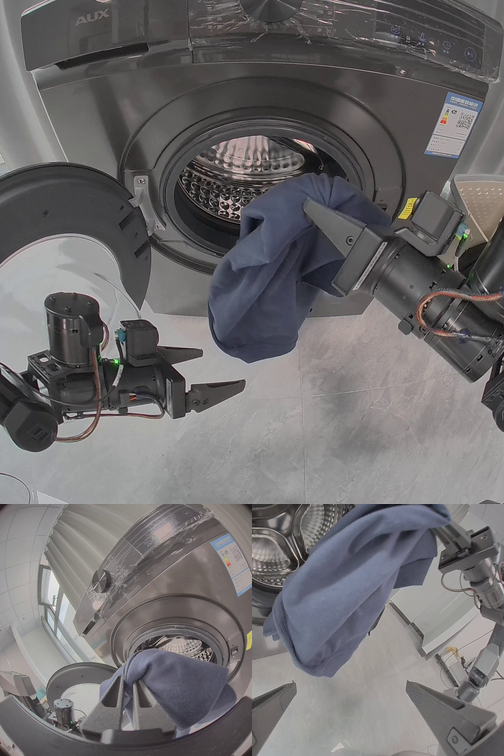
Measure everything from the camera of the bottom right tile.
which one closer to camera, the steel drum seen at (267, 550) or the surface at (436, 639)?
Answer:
The steel drum seen at (267, 550), by the look of it.
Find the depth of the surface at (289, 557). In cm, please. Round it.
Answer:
Depth: 36 centimetres.
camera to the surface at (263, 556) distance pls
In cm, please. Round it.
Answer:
Close to 26 centimetres.
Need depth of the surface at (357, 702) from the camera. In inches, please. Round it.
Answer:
The surface at (357, 702) sits about 22 inches away.
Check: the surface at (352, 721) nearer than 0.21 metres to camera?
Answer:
no
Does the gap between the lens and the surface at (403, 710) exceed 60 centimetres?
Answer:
yes
